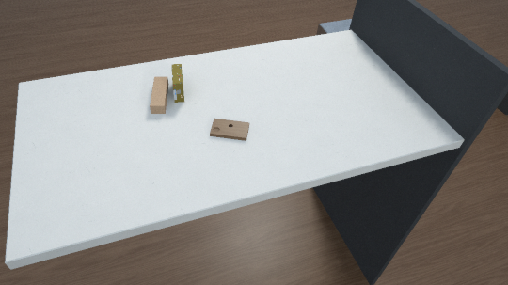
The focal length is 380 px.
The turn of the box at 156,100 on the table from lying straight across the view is 85 deg.
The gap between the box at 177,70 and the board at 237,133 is 10.5 cm.
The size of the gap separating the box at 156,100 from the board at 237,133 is 12.5 cm.
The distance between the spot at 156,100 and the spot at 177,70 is 9.9 cm.
